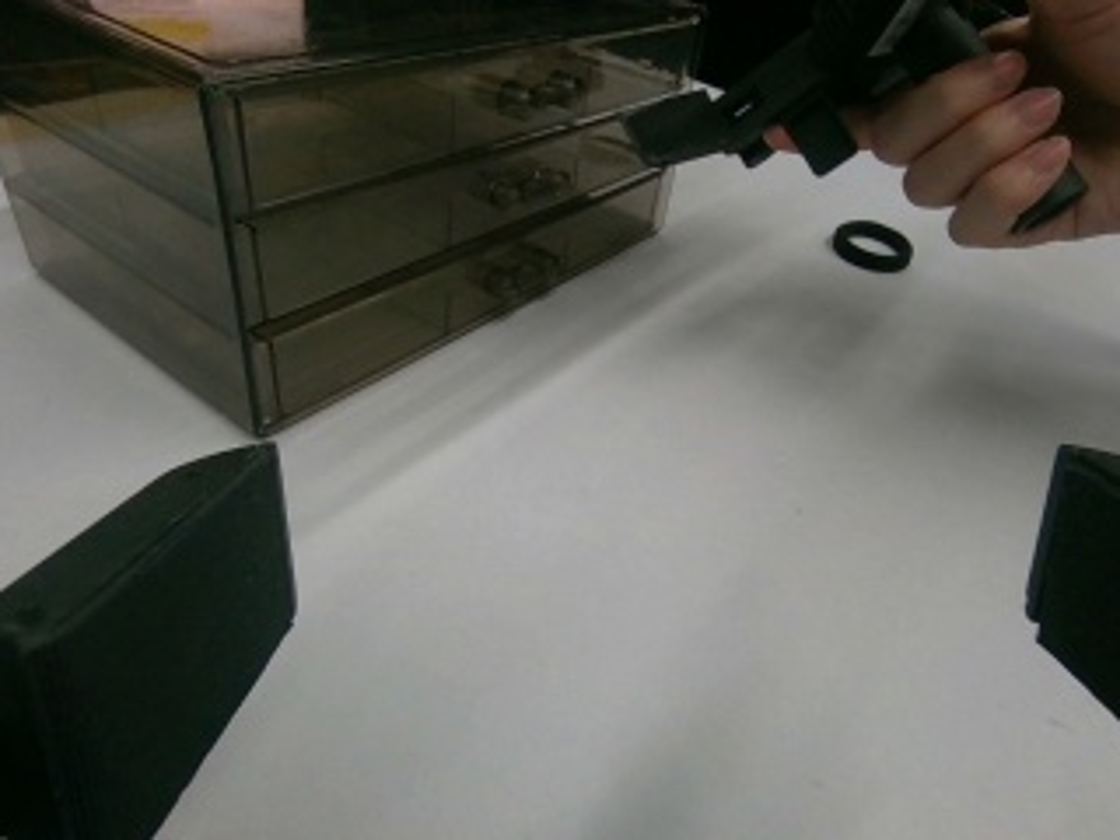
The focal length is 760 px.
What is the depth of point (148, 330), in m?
0.24
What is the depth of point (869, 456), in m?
0.27
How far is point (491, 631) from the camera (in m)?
0.19
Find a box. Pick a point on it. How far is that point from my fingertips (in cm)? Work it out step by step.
Where the fingertips would meet: at (656, 470), depth ≈ 11.4 cm
Box: at (316, 176), depth ≈ 20.7 cm
Forward = object depth − fingertip depth = 20.7 − 11.4 = 9.3 cm
Right of the fingertips ≈ -8.5 cm
Down from the fingertips ≈ -7.4 cm
Straight-line distance = √(forward² + right² + down²) = √(9.3² + (-8.5)² + (-7.4)²) = 14.6 cm
